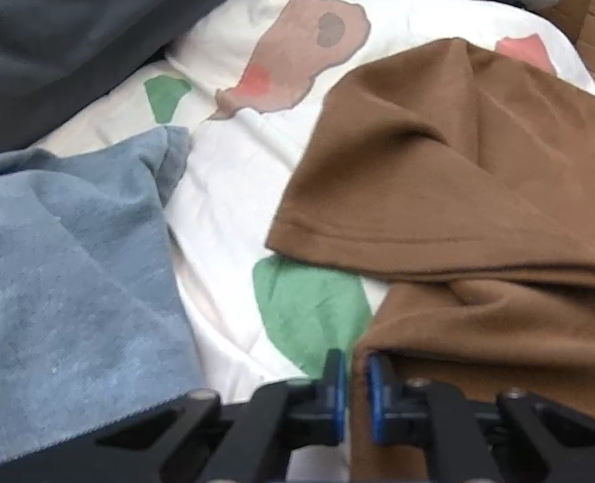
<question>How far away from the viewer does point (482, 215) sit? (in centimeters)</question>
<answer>Approximately 15.8 centimeters.</answer>
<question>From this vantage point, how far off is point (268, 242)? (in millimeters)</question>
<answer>Approximately 179 millimeters.</answer>
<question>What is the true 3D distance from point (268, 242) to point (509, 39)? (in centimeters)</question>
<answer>Approximately 25.4 centimeters.</answer>
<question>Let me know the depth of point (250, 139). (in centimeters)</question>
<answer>Approximately 24.3 centimeters.</answer>
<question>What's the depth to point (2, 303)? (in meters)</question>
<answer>Approximately 0.116 meters.</answer>
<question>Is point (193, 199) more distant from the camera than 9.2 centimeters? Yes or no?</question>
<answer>Yes.</answer>
